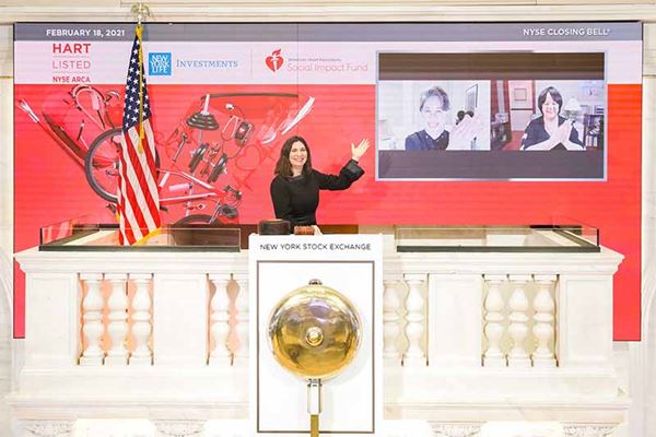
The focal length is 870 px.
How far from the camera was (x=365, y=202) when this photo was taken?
735cm

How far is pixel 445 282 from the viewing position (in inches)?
177

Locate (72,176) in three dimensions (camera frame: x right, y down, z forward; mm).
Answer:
(-2157, -356, 7367)

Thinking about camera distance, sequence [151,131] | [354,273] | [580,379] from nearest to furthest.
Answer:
[354,273] → [580,379] → [151,131]

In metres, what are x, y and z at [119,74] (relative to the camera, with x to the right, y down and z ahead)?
(-1.74, -1.20, 7.30)

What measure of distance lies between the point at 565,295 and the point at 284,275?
166cm

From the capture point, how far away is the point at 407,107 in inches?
288

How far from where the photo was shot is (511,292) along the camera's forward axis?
16.1ft

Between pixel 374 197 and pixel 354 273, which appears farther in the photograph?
pixel 374 197

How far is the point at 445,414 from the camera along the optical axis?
4.46 meters

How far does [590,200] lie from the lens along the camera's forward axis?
7281mm

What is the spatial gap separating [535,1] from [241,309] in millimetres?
4112

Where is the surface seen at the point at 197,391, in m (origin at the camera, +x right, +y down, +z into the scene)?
(-0.67, 0.90, 4.50)

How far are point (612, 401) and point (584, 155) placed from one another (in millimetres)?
3273

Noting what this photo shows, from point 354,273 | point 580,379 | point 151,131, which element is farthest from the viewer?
point 151,131

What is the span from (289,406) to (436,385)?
3.75 ft

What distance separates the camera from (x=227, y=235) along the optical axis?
4.58 metres

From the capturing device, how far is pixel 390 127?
289 inches

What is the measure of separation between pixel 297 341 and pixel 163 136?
4357 millimetres

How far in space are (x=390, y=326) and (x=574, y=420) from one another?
3.46 ft

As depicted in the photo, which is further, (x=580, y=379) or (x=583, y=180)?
(x=583, y=180)

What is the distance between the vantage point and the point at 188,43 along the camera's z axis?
727cm

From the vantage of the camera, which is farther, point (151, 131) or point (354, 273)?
point (151, 131)
